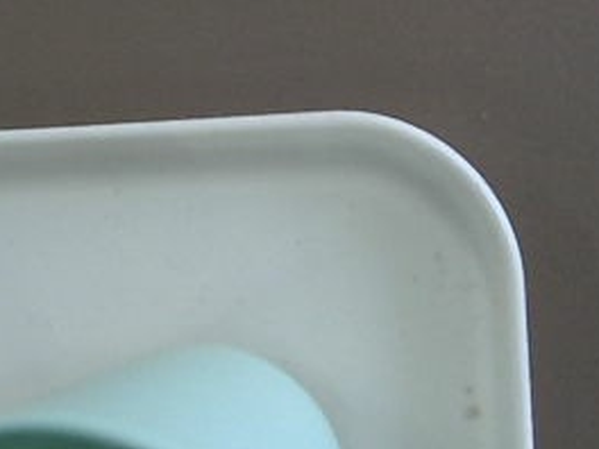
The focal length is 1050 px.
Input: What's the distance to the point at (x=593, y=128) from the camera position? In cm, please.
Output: Approximately 21.4 cm
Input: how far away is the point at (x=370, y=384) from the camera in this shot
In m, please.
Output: Approximately 0.226 m
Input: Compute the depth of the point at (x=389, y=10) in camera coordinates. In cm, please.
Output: Approximately 21.8 cm
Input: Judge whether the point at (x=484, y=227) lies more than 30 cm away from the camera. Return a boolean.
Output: False
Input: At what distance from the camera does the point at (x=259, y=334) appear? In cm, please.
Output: Approximately 22.9 cm
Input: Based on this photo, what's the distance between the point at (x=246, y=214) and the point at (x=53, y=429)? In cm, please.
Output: Approximately 6.0 cm
